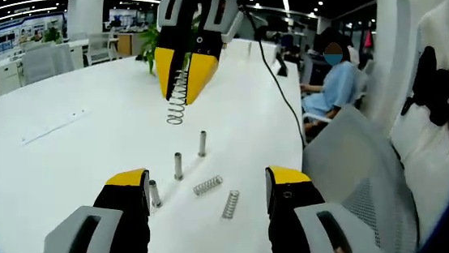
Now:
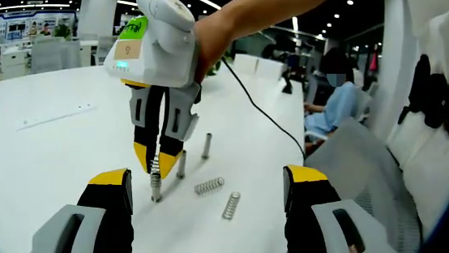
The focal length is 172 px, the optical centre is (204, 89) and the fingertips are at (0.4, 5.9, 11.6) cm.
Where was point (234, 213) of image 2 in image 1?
[233, 212]
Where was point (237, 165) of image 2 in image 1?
[235, 160]
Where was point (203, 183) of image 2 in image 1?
[202, 183]
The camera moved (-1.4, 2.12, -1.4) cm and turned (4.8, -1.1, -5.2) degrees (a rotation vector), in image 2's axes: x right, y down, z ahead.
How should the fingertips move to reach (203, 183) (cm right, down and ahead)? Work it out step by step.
Match in image 1: (202, 183)
Lens distortion: large, but it mostly cancels out here
Corrected for the turn = (202, 183) rotated by (-4.8, 1.1, 5.2) degrees = (196, 202)
Disparity in y = 202 − 183 = 19 px
Pixels from centre = 202 − 89 = 113 px
Depth = (focal length × move down − pixels from centre × move ahead) / disparity = (172 × 2.12 − 113 × (-1.4)) / 19 = (364.64 − (-158.2)) / 19 = 522.84 / 19 = 27.5 cm
Right of the camera ≈ -0.1 cm
Down from the camera ≈ 16.8 cm
From the fingertips = (right, down, depth) − fingertips = (-0.1, 16.8, 27.5) − (0.4, 5.9, 11.6) = (-0.5, 10.9, 15.9) cm
Would the fingertips close on that exact spot? no
